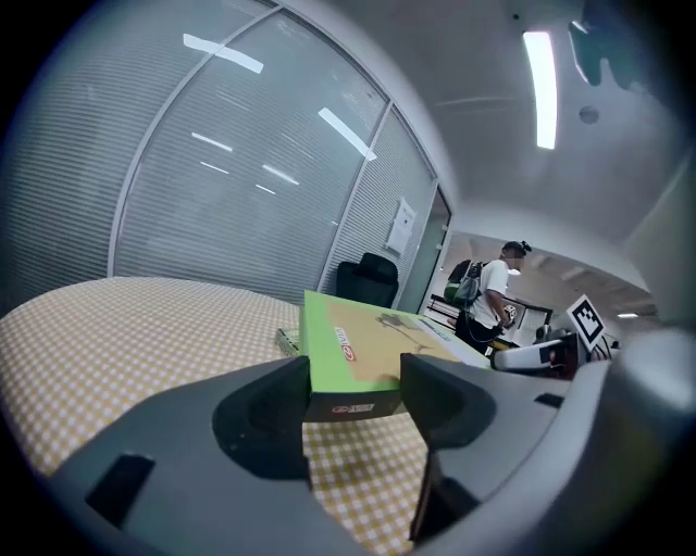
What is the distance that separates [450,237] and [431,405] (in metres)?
2.988

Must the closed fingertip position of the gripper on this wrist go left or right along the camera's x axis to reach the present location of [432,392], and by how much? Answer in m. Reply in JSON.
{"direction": "right", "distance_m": 0.031}

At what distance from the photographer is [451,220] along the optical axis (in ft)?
7.829

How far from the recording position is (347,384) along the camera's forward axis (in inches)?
3.36

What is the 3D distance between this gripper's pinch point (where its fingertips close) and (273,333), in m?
0.400

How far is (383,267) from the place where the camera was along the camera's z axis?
1.140m

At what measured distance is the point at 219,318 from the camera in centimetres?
37.4

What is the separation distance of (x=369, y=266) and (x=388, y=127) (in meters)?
1.140

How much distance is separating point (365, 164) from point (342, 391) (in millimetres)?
1245

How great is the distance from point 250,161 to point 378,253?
1095 mm

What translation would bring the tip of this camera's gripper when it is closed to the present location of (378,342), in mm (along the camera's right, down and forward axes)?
(15, -1, 15)

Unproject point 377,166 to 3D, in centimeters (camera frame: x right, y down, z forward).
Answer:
(20.5, -81.9, 107.8)

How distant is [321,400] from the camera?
0.253 feet

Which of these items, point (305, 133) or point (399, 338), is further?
point (305, 133)

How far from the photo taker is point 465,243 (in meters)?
2.581

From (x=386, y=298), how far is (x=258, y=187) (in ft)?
3.521

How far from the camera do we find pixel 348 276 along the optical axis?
108.0 cm

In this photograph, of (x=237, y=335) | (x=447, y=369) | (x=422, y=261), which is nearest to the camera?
(x=447, y=369)

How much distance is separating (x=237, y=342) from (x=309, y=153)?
922 millimetres

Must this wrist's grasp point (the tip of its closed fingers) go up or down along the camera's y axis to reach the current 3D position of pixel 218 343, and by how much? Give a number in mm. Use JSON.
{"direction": "down", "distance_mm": 94}

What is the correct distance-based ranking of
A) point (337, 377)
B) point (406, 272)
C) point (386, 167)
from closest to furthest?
point (337, 377), point (386, 167), point (406, 272)

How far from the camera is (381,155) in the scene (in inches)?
42.01

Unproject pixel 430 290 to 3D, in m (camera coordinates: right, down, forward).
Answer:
(1.285, 0.223, 2.492)

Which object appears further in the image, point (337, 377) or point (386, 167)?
point (386, 167)

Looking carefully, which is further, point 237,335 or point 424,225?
point 424,225

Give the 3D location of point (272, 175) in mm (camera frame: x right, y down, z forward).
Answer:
(-374, -488, 673)

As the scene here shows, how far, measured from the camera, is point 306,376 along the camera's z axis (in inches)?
3.21
